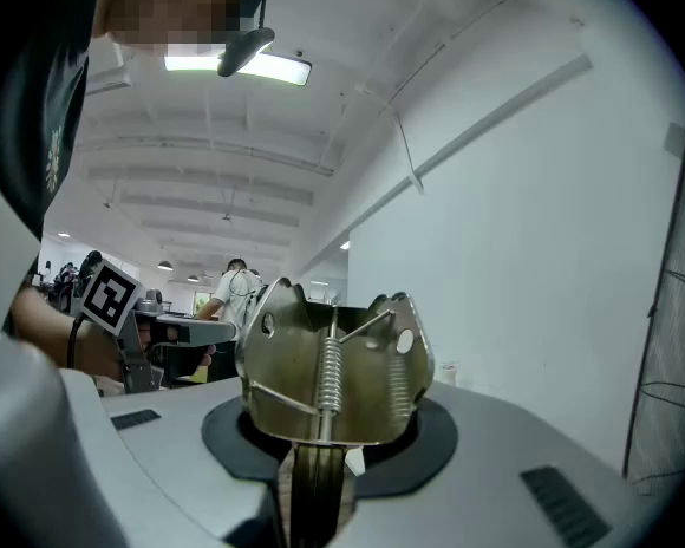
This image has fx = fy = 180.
Input: How far back from the lens is the surface at 294,162? Give it in metres.
Output: 2.47
Input: what is distance of the surface at 243,136 to the camera
Give it in metres.
Output: 1.91
Input: The surface at 200,131 is how far from the camera? Give it in metres.
Output: 1.61
Input: Which one is closer up, the surface at 473,299 or the surface at 300,209?
Output: surface at 473,299
Input: How much distance separates the camera from the surface at 487,336? Give it in metres.
Output: 0.65
Input: what depth is the surface at 302,152 at
Give it in metres.
Output: 2.29
Input: Straight-line distance, the surface at 487,336 to the surface at 300,209? Give it in metres.
Output: 4.39
